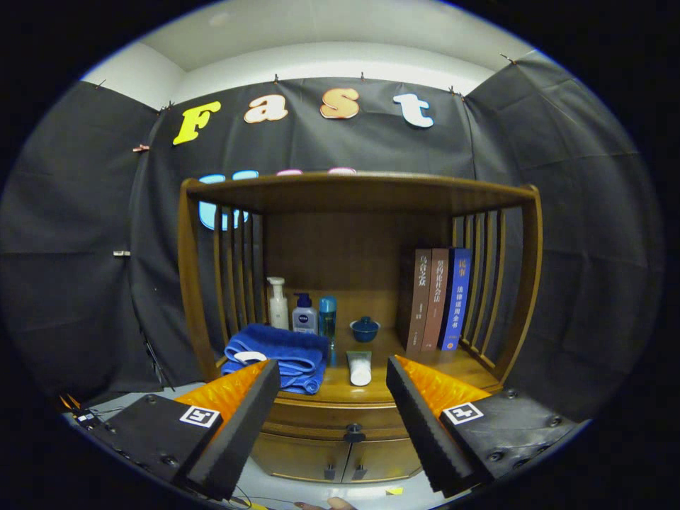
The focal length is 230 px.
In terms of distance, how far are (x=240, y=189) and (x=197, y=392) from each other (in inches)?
12.11

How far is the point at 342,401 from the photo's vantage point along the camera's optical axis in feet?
0.974

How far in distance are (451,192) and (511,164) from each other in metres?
0.978

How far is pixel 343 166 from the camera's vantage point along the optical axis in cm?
99.1

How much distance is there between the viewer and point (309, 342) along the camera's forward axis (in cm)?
41.4

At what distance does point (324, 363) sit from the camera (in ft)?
1.329

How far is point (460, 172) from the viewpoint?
1.023 meters

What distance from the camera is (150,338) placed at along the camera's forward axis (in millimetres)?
856

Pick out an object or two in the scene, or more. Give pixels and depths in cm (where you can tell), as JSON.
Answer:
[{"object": "countertop", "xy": [384, 387]}, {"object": "blue bowl", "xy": [364, 328], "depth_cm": 51.6}, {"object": "white tube", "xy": [359, 369], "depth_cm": 37.1}, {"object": "soft blue towel", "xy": [281, 357]}]

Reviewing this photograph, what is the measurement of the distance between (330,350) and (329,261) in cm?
27.1

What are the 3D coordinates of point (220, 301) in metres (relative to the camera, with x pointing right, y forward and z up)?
(-0.222, 0.385, -0.098)

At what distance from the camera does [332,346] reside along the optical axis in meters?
0.507

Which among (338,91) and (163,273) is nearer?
(163,273)

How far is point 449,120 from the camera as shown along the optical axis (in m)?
1.048

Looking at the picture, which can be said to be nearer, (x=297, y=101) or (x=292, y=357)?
(x=292, y=357)

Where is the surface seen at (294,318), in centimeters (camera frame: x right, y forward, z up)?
(-11.0, 53.4, -17.5)

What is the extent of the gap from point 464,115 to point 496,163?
1.526 feet

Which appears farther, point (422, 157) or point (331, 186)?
point (422, 157)
